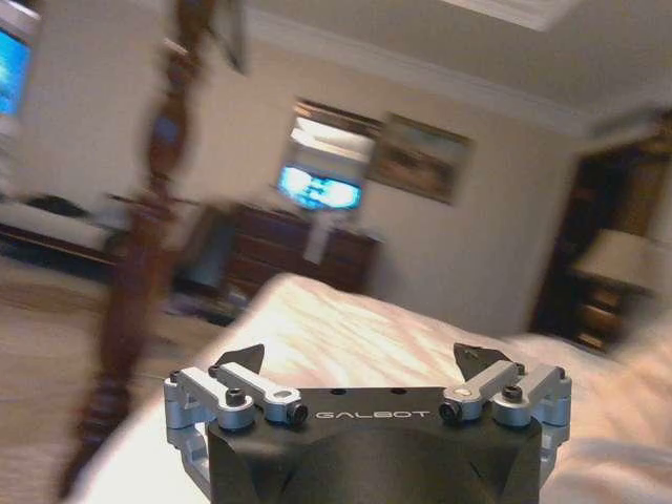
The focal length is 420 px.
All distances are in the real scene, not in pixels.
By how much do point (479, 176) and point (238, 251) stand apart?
2254 millimetres

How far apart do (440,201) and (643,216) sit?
60.76 inches

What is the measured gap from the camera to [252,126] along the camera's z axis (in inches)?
145.25

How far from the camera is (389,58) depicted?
3.681 meters

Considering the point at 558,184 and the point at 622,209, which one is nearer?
the point at 622,209

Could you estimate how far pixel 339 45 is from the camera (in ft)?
11.983

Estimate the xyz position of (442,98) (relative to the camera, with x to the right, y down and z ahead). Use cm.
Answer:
(93.9, -143.6, 372.6)

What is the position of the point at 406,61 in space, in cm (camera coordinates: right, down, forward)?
(61.1, -175.0, 368.4)

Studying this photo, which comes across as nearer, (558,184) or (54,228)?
(54,228)

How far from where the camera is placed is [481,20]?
2804 millimetres

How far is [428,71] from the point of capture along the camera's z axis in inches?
145.73

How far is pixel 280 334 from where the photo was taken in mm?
906

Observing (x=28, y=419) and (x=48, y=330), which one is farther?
(x=48, y=330)

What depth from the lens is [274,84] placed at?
144.21 inches

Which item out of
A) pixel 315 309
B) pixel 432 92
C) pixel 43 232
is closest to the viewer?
pixel 315 309

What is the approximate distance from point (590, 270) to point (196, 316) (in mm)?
2671

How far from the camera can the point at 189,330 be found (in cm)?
272.3

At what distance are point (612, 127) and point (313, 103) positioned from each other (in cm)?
249.8

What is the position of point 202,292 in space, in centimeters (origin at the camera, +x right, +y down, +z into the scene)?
(-122.9, 31.7, 373.1)

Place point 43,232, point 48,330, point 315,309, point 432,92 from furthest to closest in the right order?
point 432,92 > point 43,232 > point 48,330 > point 315,309

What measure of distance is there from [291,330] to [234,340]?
0.158m

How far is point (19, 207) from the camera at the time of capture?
118.67 inches

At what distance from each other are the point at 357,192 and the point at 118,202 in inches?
83.27
